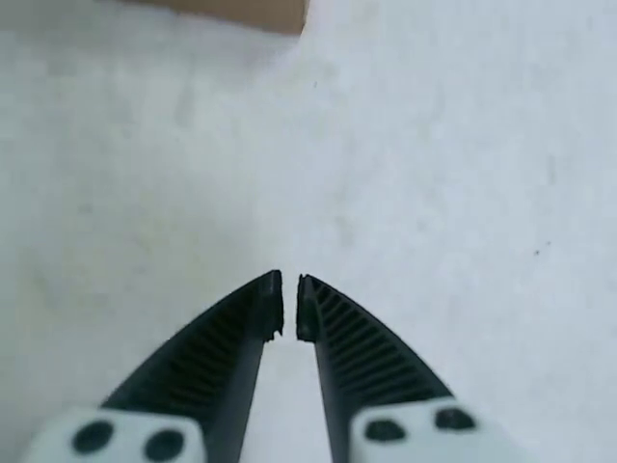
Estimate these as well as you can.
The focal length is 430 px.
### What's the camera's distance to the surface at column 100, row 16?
Approx. 167 millimetres

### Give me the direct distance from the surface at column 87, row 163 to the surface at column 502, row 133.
Approx. 157 millimetres

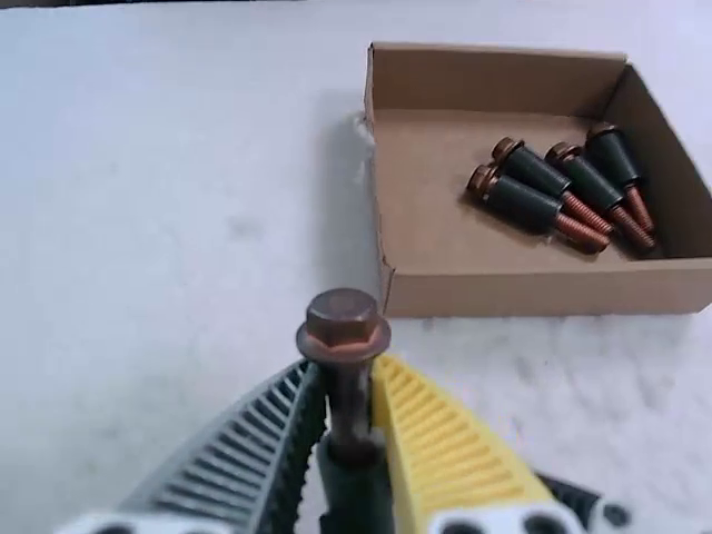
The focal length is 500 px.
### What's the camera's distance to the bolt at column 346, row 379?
Approx. 109 millimetres

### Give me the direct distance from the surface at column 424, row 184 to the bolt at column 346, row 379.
Approx. 189 millimetres

